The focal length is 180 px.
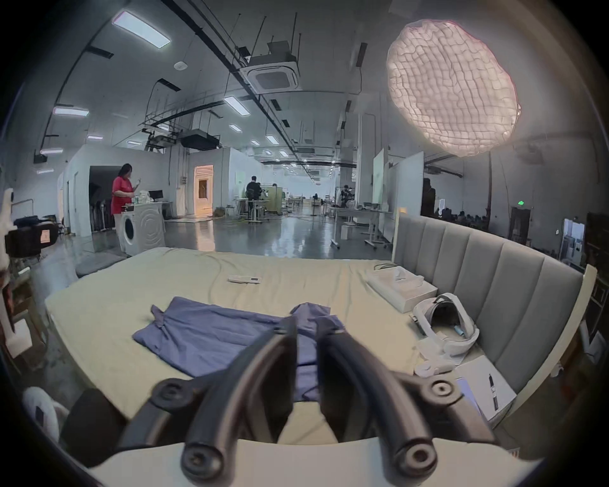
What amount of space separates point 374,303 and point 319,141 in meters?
7.741

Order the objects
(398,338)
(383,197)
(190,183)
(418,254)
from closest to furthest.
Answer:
(398,338)
(418,254)
(383,197)
(190,183)

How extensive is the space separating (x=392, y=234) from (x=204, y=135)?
284.66 inches

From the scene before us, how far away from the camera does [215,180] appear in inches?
263.78

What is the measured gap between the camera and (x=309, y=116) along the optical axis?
21.391 ft

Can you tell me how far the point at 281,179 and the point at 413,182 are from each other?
18.169 feet

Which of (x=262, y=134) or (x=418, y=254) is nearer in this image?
(x=418, y=254)

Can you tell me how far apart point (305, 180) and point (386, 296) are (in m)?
6.981

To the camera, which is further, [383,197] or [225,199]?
[225,199]

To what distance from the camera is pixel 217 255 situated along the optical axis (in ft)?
3.819

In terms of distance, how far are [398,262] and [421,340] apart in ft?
2.376

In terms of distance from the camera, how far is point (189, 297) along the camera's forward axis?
2.093 feet

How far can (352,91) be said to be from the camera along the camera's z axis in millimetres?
4709

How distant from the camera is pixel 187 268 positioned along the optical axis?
91.7cm

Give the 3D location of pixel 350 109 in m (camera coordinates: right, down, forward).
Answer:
(1.761, -5.172, 5.595)

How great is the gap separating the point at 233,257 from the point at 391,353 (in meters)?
1.057

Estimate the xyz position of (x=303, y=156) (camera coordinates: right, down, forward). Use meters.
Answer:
(-0.029, -3.694, 7.051)

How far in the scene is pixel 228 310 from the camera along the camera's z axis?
0.587 meters

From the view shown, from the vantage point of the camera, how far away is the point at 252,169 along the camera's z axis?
697.5 cm

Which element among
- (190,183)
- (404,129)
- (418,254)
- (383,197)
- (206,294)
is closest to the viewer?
(206,294)

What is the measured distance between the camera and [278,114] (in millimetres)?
6481

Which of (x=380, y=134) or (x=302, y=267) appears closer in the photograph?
(x=302, y=267)

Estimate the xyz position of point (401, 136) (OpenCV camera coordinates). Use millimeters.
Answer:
(3602, -3986, 5319)
